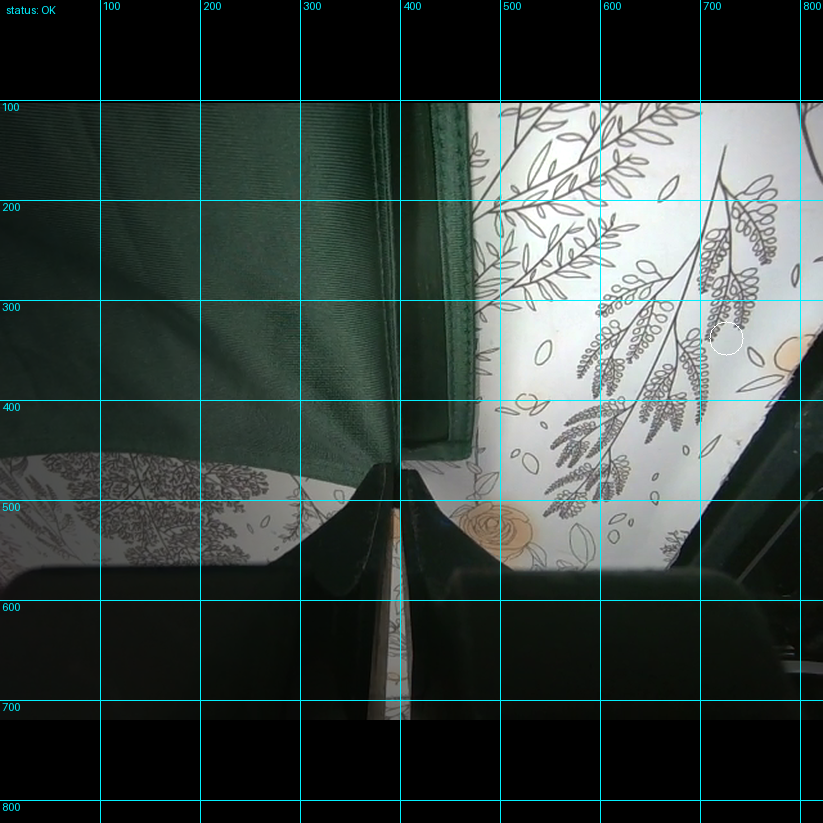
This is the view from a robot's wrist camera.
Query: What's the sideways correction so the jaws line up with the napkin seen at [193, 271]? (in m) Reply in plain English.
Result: Roughly 0.058 m left.
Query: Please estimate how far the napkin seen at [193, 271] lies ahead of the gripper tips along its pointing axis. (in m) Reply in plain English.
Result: Something like 0.040 m.
